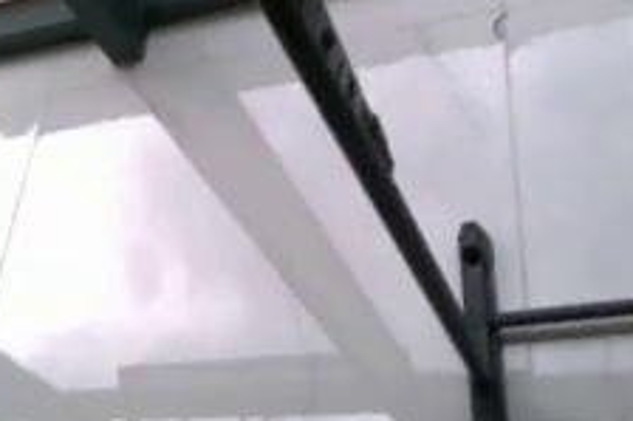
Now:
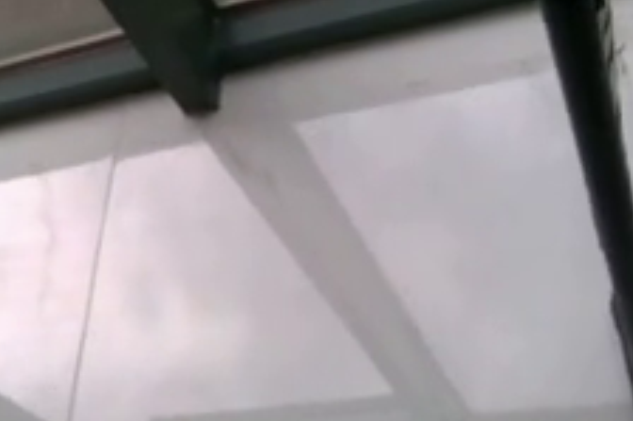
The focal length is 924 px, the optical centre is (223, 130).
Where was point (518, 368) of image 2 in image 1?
[372, 301]
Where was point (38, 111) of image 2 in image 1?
out of view
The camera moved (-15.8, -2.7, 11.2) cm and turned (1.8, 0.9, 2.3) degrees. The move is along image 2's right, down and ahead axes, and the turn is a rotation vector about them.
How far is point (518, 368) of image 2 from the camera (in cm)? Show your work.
Same point in image 1: (372, 301)
Lens distortion: small
With the camera's turn undone = (372, 301) rotated by (-1.8, -0.9, -2.3) degrees = (365, 325)
Parallax in x = 365 - 518 = -153 px
Pixels from centre = 365 - 223 = 142 px
Depth = (focal length * move right - pixels from centre * move ahead) / parallax = (924 * (-15.8) - 142 * 11.2) / (-153) = (-14599.2 - 1590.4) / (-153) = -16189.6 / (-153) = 105.8 cm
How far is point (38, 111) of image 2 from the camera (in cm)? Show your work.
Same point in image 1: out of view, so can't triangulate
Depth by eye ~ 161.8 cm
